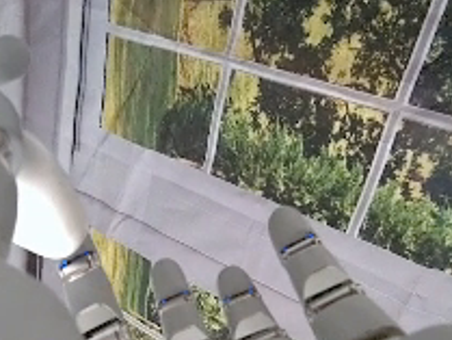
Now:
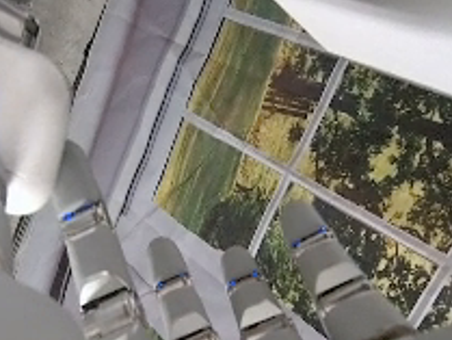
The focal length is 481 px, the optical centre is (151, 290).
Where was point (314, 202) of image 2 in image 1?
[259, 84]
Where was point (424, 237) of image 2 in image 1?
[371, 88]
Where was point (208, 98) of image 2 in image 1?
[128, 4]
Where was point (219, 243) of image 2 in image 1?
[177, 152]
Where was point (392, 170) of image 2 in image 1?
[327, 29]
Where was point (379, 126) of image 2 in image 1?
out of view
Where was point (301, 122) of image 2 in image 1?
[228, 4]
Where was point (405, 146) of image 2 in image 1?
[335, 0]
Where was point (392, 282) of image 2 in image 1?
[349, 141]
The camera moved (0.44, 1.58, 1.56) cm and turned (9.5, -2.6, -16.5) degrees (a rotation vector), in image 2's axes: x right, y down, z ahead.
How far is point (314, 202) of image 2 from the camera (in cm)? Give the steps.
In image 1: (259, 84)
Lens distortion: small, but non-square pixels can throw off triangulation
Depth by eye ≈ 54.7 cm
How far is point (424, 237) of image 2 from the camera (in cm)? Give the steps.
In image 1: (371, 88)
Lens distortion: small, but non-square pixels can throw off triangulation
Depth by eye ≈ 46.7 cm
